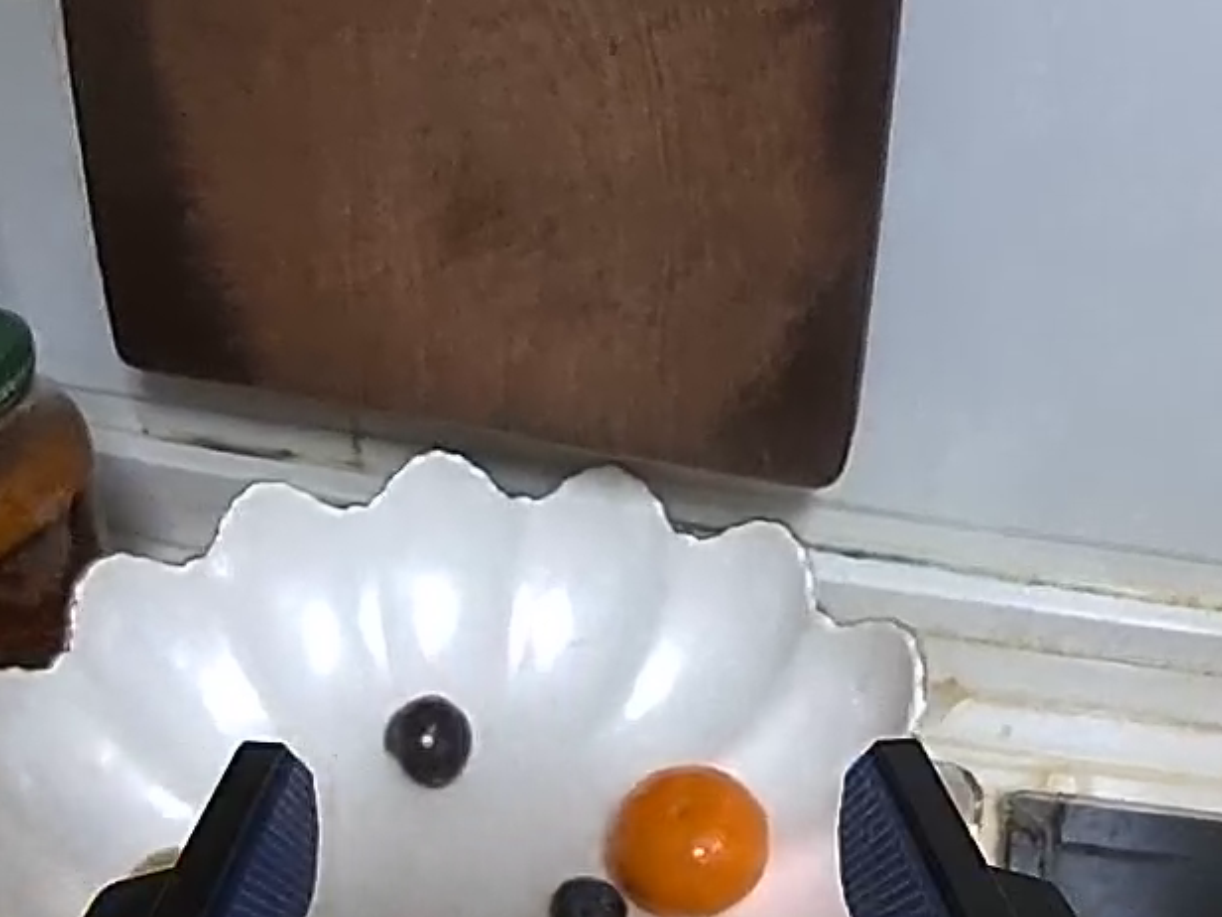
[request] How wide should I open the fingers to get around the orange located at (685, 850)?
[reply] About 4 cm
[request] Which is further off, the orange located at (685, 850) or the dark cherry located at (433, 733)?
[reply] The dark cherry
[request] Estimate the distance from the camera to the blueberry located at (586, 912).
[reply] About 33 cm
